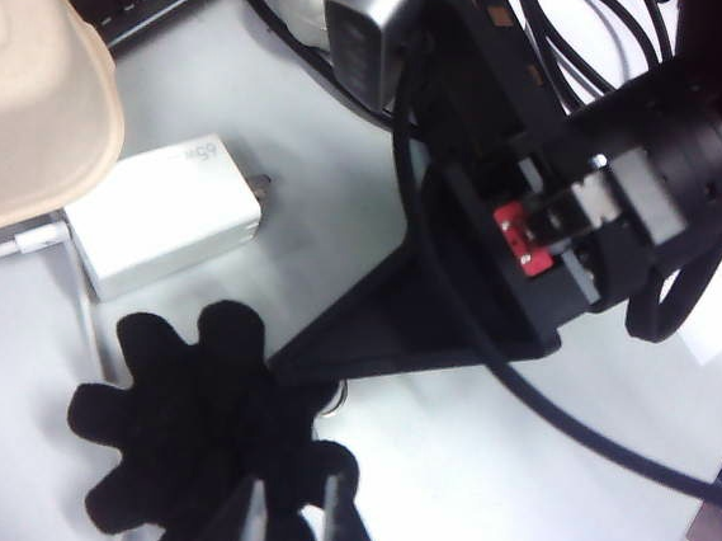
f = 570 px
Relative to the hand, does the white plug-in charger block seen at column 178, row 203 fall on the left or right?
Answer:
left
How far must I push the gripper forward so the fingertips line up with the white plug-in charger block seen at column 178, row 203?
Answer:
13.9 centimetres
